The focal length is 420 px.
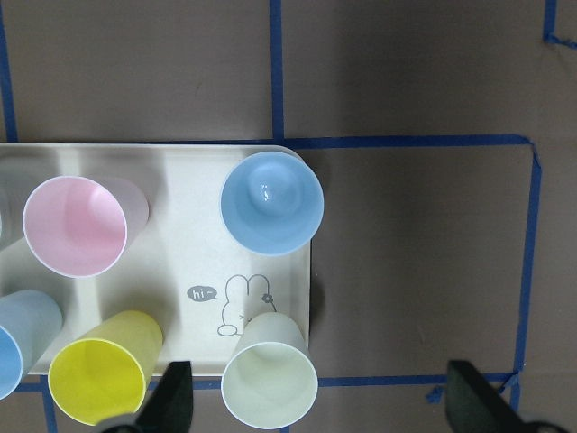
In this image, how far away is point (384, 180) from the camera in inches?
15.28

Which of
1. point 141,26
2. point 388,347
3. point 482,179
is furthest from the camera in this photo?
point 388,347

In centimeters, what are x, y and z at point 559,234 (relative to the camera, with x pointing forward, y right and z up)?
(40.1, 25.8, -1.5)

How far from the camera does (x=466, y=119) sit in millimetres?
379

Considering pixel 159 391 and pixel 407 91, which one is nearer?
pixel 159 391

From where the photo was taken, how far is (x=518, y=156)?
1.265 feet

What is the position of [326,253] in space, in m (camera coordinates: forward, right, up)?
(0.401, 0.035, -0.034)

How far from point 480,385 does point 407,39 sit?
1.049 feet

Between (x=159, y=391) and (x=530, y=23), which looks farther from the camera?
(x=530, y=23)

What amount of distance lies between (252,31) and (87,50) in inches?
5.70

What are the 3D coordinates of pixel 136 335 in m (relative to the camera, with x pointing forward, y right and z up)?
(0.354, -0.130, -0.099)

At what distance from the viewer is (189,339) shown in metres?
0.41

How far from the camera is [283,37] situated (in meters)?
0.36

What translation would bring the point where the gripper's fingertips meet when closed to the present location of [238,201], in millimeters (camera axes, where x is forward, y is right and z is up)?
(192, -57, 71)

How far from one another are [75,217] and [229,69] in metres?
0.18

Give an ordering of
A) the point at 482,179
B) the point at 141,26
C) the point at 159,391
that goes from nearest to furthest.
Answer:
the point at 159,391, the point at 141,26, the point at 482,179

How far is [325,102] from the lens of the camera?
0.37 m

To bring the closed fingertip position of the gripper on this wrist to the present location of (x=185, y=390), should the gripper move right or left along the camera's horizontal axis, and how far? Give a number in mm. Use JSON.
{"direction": "left", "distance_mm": 46}

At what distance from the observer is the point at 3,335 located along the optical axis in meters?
0.35

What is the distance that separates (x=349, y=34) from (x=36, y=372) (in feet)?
1.43

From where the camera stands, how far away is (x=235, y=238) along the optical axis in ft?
1.02

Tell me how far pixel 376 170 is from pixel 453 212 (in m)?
0.09

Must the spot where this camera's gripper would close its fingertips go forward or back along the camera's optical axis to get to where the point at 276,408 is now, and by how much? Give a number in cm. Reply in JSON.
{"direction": "forward", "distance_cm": 19.6}

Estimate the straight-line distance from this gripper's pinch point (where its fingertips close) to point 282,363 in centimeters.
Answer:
26.6

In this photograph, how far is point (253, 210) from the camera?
385 mm
